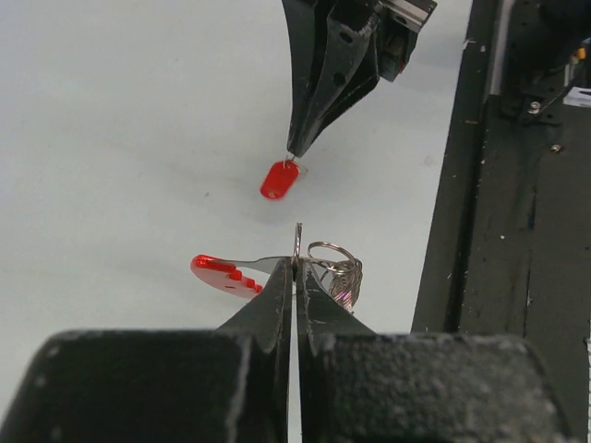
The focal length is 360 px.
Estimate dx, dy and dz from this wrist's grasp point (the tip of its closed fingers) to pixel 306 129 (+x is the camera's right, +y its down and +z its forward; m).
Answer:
(0.007, -0.084, 0.102)

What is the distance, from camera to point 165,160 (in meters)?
0.429

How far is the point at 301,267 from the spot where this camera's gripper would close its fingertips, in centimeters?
1.6

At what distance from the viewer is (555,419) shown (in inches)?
1.19

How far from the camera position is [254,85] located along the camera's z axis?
465 mm

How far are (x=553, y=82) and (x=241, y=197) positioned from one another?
398 mm

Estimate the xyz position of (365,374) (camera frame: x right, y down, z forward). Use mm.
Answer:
(6, 14, 32)

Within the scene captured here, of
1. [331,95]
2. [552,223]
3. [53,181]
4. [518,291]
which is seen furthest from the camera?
[53,181]

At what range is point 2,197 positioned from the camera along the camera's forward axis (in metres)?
0.419

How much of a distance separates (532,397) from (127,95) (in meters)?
0.531

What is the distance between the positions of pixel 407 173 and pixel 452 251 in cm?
10.1

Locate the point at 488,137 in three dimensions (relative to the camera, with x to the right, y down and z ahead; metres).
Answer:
(0.223, -0.103, 0.421)

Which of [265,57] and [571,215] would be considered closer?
[571,215]

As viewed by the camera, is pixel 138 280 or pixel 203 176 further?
pixel 203 176

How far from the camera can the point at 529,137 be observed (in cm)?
41.8

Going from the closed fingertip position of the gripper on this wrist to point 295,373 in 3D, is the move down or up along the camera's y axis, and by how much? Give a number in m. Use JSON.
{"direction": "down", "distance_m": 0.018}

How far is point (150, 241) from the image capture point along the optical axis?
15.43 inches

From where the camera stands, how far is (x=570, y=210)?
15.13 inches

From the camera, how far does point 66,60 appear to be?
19.37 inches

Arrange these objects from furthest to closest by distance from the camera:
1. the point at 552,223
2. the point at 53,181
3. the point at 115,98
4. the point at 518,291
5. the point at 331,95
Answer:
the point at 115,98 → the point at 53,181 → the point at 552,223 → the point at 518,291 → the point at 331,95

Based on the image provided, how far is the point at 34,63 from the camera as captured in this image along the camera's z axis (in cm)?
49.3

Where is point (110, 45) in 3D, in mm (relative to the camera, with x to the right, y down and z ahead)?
(-263, -249, 499)

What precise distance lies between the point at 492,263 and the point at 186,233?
32.5cm

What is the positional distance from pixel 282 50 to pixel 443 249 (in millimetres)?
332

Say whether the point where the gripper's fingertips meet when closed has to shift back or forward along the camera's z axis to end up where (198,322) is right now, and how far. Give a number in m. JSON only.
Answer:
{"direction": "forward", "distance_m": 0.209}

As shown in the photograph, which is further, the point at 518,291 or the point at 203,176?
the point at 203,176

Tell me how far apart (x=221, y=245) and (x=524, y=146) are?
36.3 centimetres
